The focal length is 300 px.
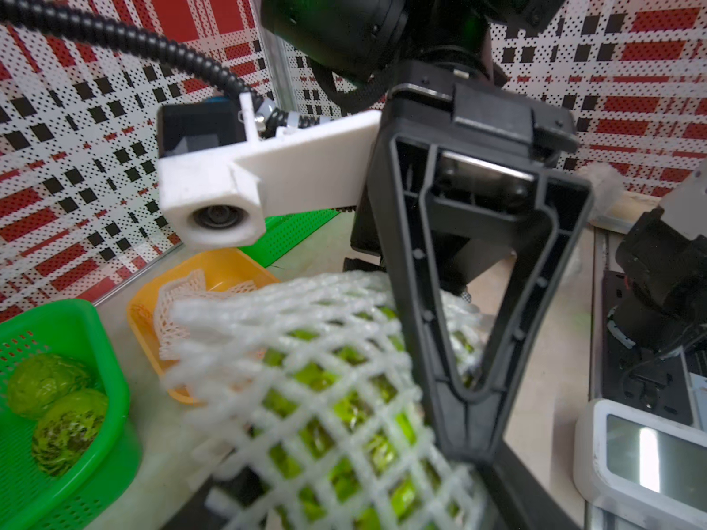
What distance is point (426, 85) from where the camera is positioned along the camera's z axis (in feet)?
0.284

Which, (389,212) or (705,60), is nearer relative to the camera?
(389,212)

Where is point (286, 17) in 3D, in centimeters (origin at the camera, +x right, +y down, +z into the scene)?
(-3.0, -10.5, 13.6)

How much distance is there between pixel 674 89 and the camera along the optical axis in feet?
1.385

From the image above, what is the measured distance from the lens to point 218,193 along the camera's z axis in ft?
0.331

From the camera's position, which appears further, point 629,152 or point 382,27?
point 629,152

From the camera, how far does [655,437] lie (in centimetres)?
23.4

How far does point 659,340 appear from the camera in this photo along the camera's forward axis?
0.978 feet

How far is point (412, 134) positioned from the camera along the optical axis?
7.8 cm

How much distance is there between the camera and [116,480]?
0.298 metres

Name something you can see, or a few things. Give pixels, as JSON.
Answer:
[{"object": "apple", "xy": [345, 408]}]

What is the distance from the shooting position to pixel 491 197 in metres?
0.086

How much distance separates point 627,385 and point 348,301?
386 mm

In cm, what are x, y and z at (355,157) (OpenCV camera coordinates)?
(0.1, -4.1, 11.9)

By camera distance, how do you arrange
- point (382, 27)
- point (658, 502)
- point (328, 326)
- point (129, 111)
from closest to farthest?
1. point (328, 326)
2. point (382, 27)
3. point (658, 502)
4. point (129, 111)

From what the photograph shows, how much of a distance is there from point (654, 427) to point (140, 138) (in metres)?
0.813

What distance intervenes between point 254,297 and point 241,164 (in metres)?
0.052

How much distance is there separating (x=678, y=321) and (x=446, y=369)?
360mm
